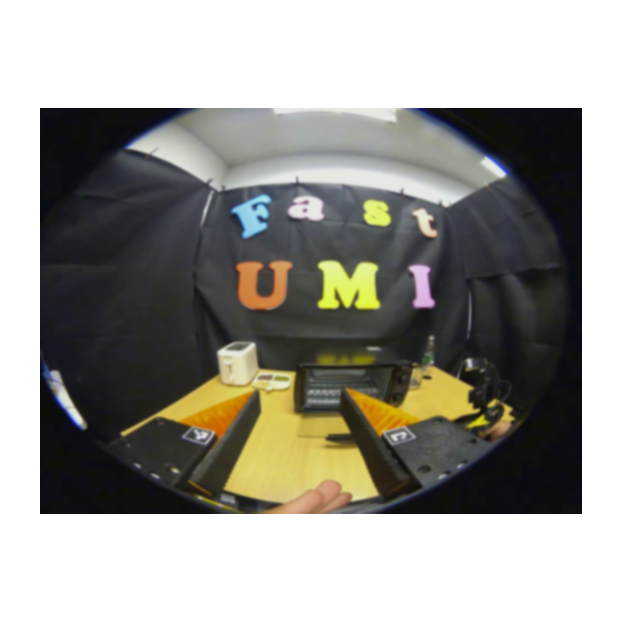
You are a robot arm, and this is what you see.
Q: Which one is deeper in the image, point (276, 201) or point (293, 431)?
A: point (276, 201)
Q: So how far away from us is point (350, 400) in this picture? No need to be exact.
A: around 12 centimetres
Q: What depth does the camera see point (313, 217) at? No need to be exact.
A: around 91 centimetres
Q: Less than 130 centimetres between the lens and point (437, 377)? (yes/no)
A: yes
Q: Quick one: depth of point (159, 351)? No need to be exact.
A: around 59 centimetres
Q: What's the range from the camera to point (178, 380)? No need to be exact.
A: around 67 centimetres
